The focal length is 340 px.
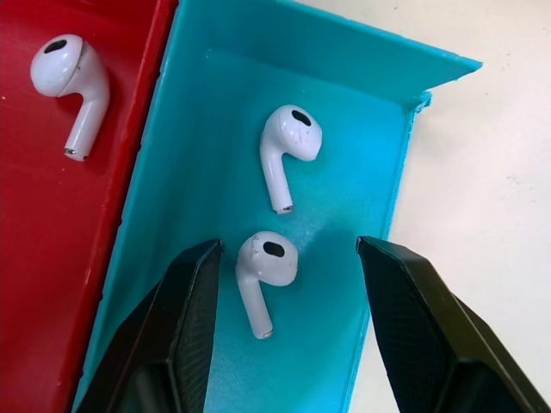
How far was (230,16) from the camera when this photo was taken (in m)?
0.089

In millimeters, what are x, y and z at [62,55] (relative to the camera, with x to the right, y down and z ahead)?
(-55, -40, 89)

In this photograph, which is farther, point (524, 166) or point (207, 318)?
point (524, 166)

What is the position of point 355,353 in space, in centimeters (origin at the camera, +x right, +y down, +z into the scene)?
(2.7, 4.8, 10.9)

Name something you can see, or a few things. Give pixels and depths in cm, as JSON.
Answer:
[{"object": "light blue tray", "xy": [344, 102], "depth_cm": 11.6}]

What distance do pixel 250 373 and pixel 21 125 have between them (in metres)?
0.108

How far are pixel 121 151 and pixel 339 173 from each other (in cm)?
6.9

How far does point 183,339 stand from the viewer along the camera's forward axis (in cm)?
6.4

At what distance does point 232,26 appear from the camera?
93 mm

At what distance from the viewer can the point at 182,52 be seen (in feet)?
0.284

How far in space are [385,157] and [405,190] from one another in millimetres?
17

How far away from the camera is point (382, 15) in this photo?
0.124 metres

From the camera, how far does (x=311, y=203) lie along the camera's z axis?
4.48 inches

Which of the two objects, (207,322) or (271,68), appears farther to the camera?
(271,68)

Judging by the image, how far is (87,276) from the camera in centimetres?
7.4

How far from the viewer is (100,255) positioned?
0.075 m

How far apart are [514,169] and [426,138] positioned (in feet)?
0.125

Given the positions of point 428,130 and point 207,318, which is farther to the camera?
point 428,130
